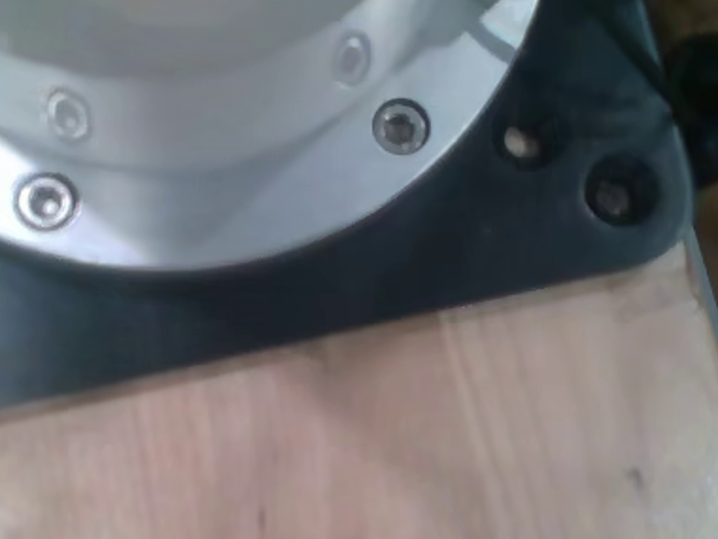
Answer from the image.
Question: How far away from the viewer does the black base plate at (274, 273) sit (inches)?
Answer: Seen from the camera, the black base plate at (274, 273) lies at a depth of 7 inches.

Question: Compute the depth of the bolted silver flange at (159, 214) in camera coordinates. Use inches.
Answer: The distance from the camera to the bolted silver flange at (159, 214) is 7 inches.

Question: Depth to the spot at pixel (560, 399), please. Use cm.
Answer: The spot at pixel (560, 399) sits 19 centimeters from the camera.

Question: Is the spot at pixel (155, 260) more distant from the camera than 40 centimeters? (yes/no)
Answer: No.

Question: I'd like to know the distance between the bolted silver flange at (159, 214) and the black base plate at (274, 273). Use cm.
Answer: Measured in 3D, the distance from the bolted silver flange at (159, 214) to the black base plate at (274, 273) is 2 centimeters.

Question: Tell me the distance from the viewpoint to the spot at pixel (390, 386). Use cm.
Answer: The spot at pixel (390, 386) has a depth from the camera of 18 centimeters.

